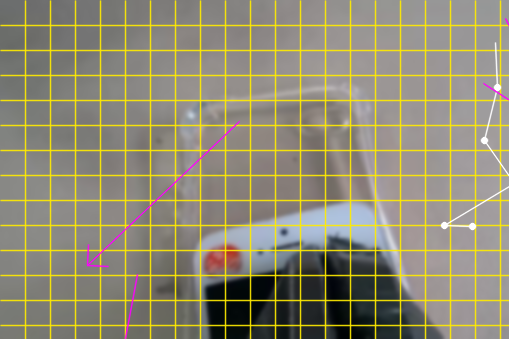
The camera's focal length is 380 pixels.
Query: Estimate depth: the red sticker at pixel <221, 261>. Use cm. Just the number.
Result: 11.2
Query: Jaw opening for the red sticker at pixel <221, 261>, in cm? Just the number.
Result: 1.1
